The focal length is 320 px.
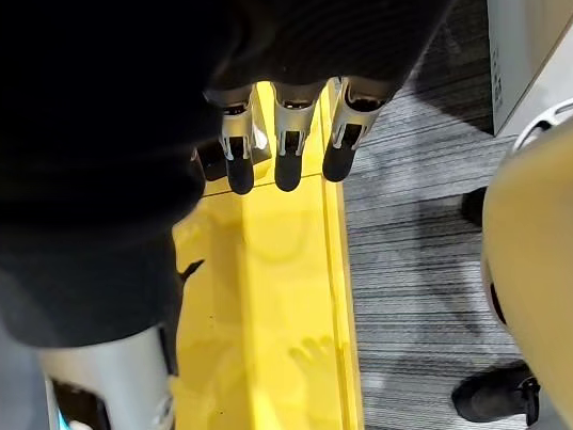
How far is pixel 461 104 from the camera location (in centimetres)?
55.0

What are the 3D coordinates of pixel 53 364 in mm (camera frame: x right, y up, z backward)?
(-45, -29, -58)

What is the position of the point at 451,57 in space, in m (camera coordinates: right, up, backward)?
(0.265, 0.253, -0.558)

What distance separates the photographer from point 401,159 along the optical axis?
577mm

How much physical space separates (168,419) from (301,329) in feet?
1.122

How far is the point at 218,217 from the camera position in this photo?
1.482 ft

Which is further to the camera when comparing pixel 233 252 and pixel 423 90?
pixel 423 90

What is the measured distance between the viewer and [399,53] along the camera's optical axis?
71 millimetres

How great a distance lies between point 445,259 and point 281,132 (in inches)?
19.04

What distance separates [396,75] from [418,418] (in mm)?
628

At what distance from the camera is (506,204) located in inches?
5.52

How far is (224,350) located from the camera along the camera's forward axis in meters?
0.436

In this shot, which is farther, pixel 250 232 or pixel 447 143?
pixel 447 143

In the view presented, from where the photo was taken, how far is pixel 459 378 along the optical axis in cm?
52.6

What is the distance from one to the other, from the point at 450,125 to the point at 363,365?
0.438 m

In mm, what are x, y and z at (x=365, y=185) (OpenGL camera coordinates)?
(141, 53, -598)

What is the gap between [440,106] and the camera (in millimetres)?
561

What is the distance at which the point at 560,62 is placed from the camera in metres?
0.327

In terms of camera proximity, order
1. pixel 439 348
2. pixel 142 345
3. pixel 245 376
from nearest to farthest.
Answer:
pixel 142 345
pixel 245 376
pixel 439 348

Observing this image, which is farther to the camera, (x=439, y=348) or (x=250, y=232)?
(x=439, y=348)

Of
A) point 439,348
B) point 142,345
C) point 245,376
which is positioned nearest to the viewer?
point 142,345

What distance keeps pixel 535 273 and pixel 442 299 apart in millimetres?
463

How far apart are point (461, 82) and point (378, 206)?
230mm
